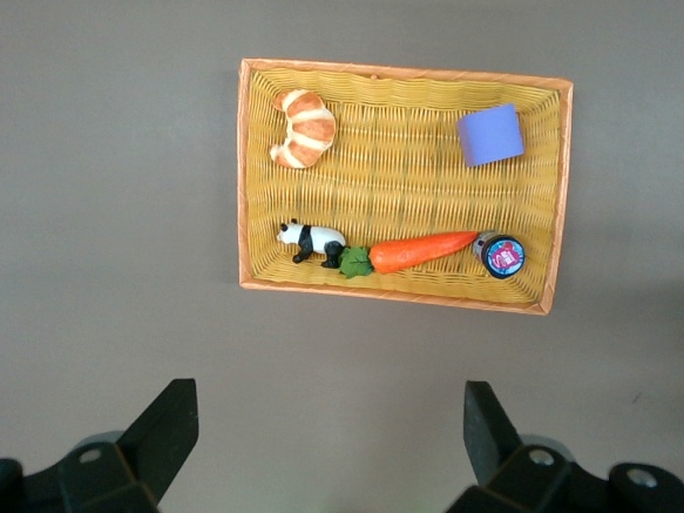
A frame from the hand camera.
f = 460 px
The distance from the gripper fingertips to the croissant seen at (312, 128) is what?
Answer: about 17.6 inches
